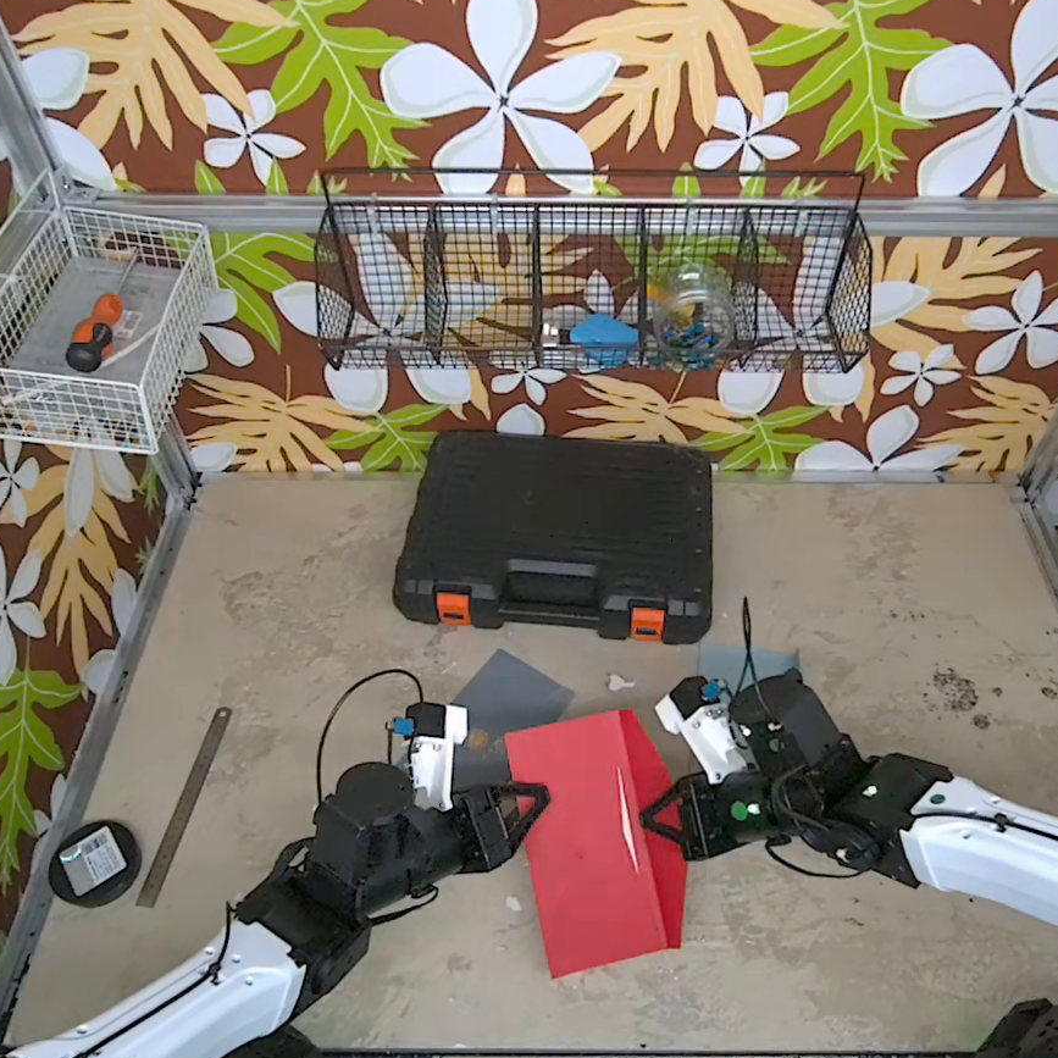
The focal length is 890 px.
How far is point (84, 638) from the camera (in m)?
1.03
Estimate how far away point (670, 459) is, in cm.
116.0
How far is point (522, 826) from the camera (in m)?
0.77
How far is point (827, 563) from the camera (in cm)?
114.9
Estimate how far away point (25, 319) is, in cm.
85.7
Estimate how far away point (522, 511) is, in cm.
110.5
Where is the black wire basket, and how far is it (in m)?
(486, 269), 0.983 m
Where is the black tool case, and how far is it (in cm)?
(592, 533), 112.2 cm
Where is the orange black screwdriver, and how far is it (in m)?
(93, 341), 0.808 m
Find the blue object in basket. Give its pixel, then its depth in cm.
(607, 342), 95.9 cm
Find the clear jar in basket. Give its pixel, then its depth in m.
(693, 310), 0.997 m
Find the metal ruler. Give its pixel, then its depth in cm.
(169, 845), 91.1 cm
